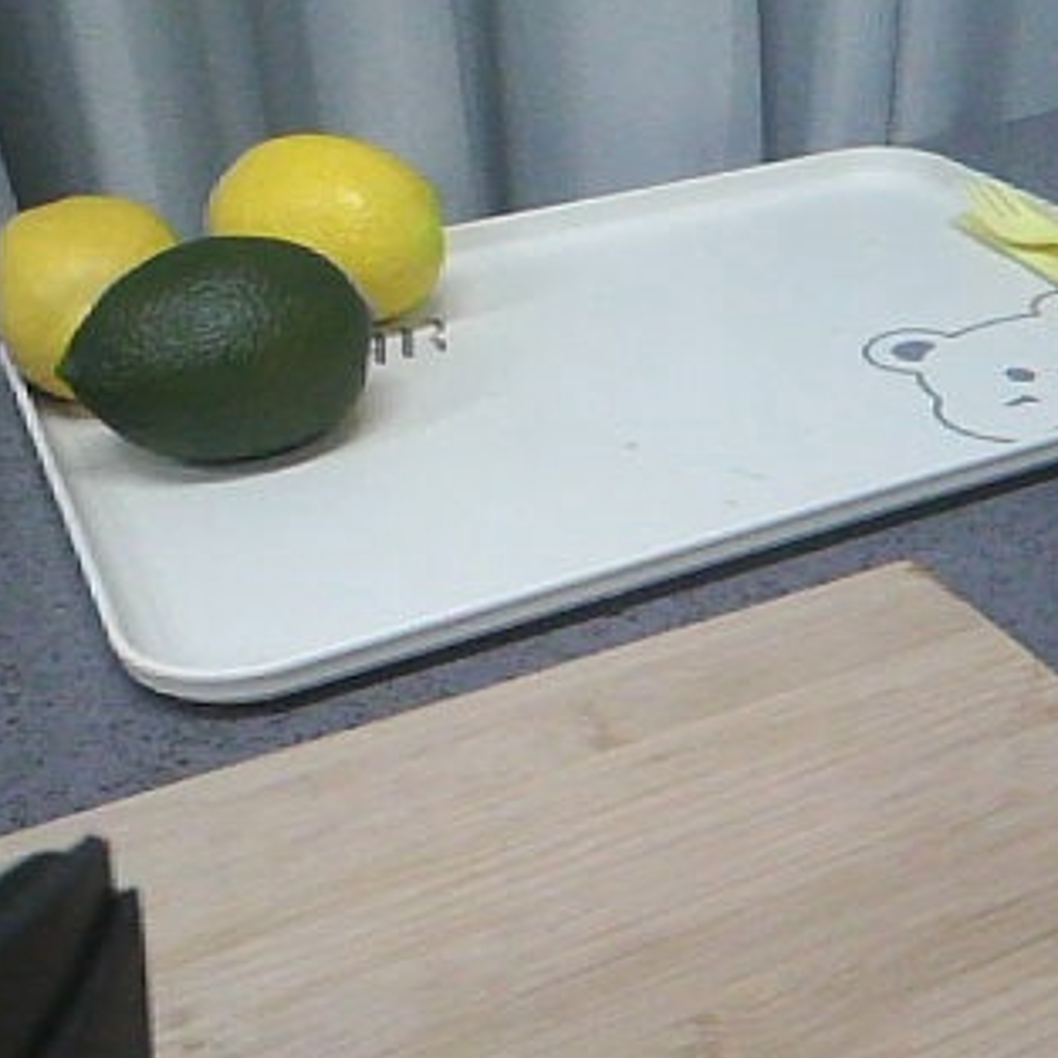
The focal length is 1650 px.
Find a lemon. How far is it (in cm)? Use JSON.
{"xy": [336, 194], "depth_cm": 54.5}
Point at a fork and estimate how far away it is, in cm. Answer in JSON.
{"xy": [1019, 221], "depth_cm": 62.7}
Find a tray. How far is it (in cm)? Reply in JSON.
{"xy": [674, 380], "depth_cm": 53.9}
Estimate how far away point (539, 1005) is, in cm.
28.8
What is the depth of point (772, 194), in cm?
68.7
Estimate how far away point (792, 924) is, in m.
0.303
